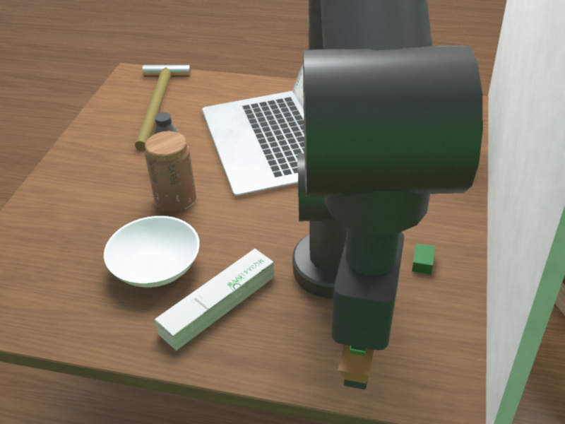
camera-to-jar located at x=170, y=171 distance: 1.169 m.
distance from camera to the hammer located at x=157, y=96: 1.493 m.
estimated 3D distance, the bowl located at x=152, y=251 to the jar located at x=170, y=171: 0.141 m.
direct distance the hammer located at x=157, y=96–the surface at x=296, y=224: 0.500 m.
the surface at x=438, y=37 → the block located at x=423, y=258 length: 2.340 m.
